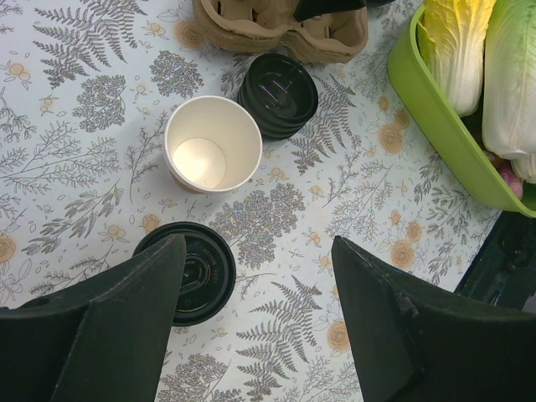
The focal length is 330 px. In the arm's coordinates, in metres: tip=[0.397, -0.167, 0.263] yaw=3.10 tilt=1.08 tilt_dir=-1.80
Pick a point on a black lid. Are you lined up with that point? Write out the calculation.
Black lid: at (209, 276)
Spot straight below the gripper: (205, 251)
Offset right in the picture ≈ 0.005 m
Offset up in the picture ≈ -0.022 m
Picture right, in the arm's axes = (cos(yaw), sin(yaw)) = (cos(3.10), sin(3.10)) = (-0.999, 0.042)
Picture up, in the arm's axes = (-sin(yaw), cos(yaw)) = (-0.042, -0.999)
Move = offset right · picture right + offset up · picture up = 0.005 · (-0.999, 0.042) + (-0.022) · (-0.042, -0.999) = (-0.004, 0.022) m
Target = tip + move = (0.397, -0.167) + (-0.004, 0.022) = (0.393, -0.145) m
Distance to move = √((-0.004)² + 0.022²) = 0.022 m
Lined up (within 0.02 m)? 0.022 ≥ 0.02, so no
